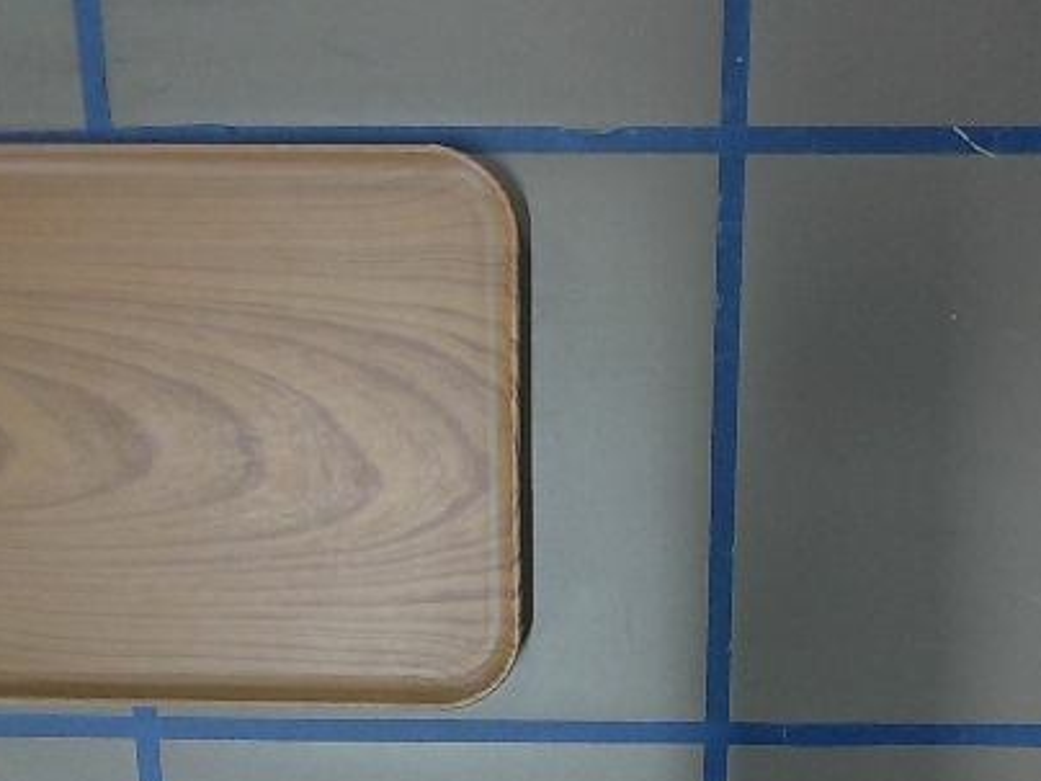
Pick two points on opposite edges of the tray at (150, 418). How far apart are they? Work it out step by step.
Actual size ~ 22.2 cm
Edges: (152, 148), (152, 697)
Size in the image = 697 - 148 = 549 px
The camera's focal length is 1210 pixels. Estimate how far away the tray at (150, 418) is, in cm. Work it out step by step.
Distance = focal length * actual size / size in the image = 1210 * 22.2 / 549 = 48.9 cm
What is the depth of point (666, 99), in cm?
45.0
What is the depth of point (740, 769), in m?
0.507
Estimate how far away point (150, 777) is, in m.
0.511
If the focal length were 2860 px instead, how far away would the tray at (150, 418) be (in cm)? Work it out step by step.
Distance = focal length * actual size / size in the image = 2860 * 22.2 / 549 = 115.7 cm
